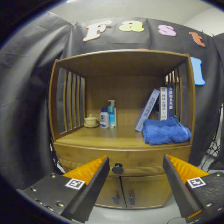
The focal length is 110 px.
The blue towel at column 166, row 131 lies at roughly 31.4 centimetres from the camera.
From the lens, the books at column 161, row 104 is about 47.5 centimetres away.
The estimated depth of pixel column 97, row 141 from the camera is 40.5 centimetres.
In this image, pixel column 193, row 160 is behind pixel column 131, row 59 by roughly 39.7 centimetres.
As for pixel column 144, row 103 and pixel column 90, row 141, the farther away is pixel column 144, row 103.
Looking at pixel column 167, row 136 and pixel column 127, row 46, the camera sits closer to pixel column 167, row 136.
